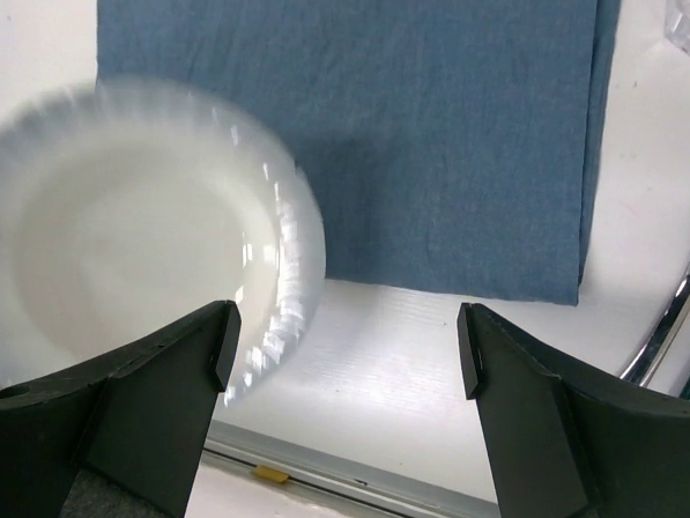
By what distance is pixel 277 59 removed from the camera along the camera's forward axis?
0.391 metres

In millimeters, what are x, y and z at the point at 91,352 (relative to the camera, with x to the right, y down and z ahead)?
(-153, 56, 280)

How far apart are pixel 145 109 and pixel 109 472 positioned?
21.2 centimetres

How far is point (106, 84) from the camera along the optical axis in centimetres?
24.0

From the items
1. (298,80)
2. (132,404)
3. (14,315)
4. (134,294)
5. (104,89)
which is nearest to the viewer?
(132,404)

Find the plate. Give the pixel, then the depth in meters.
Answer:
[134,236], 0.285 meters

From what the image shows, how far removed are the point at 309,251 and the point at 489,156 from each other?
0.149m

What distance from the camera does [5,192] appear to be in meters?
0.242

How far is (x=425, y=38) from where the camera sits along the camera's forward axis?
0.336 m

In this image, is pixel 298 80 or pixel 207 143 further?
pixel 298 80

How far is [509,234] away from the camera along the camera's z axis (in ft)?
1.049

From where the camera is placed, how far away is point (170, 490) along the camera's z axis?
0.108 meters

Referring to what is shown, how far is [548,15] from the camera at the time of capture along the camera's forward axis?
0.985 ft

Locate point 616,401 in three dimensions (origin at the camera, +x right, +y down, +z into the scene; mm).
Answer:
(42, 22, 68)

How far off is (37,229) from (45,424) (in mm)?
235

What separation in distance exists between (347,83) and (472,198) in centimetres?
13.8

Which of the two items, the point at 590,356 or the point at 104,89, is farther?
the point at 590,356

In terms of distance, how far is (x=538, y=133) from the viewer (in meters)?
0.309
